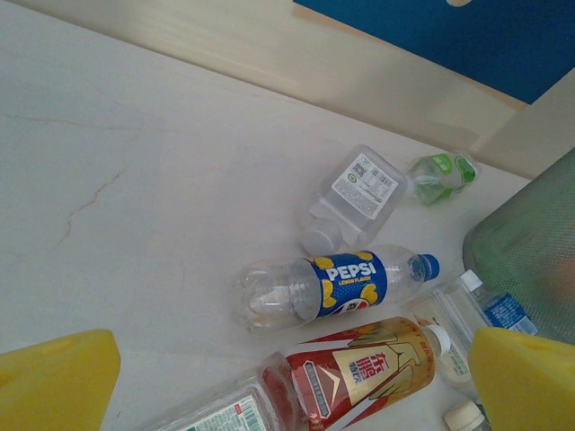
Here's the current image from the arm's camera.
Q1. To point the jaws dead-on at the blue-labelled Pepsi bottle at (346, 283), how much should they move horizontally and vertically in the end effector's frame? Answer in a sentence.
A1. The gripper should go 49 mm to the right and 120 mm down.

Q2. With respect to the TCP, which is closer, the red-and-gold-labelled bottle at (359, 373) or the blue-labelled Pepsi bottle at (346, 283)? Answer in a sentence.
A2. The red-and-gold-labelled bottle is nearest.

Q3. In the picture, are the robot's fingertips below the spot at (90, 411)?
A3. No.

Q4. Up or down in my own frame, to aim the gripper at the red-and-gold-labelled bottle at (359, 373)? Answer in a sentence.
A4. You'd move down.

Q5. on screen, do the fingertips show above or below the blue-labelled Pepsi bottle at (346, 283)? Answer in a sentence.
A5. In the image, the fingertips are below the blue-labelled Pepsi bottle at (346, 283).

